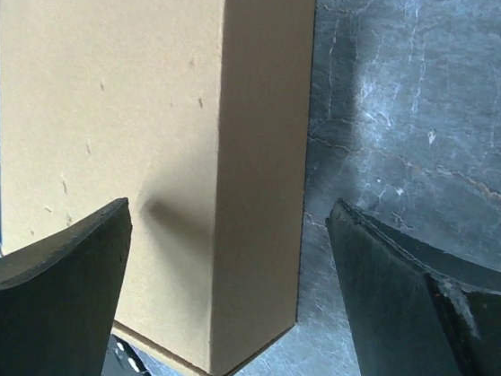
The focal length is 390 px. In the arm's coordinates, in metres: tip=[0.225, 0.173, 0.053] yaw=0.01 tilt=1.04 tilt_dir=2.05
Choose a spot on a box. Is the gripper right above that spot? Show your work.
Box: pixel (154, 65)
Going straight down, the gripper lands at: (229, 205)
Gap right in the image ≈ -0.021 m
Gap up in the image ≈ 0.054 m
Image right, in the arm's axes = (cos(yaw), sin(yaw)) = (cos(0.01), sin(0.01)) = (1.000, 0.010)
Image up, in the arm's axes = (-sin(yaw), cos(yaw)) = (-0.010, 1.000)
Move = gap right × image right + gap up × image up = -0.021 × (1.000, 0.010) + 0.054 × (-0.010, 1.000) = (-0.022, 0.054) m
Target = tip + move = (0.225, 0.173) + (-0.022, 0.054) = (0.203, 0.227) m
Distance to move = √((-0.022)² + 0.054²) = 0.058 m
Lined up (within 0.02 m)? 0.058 ≥ 0.02, so no
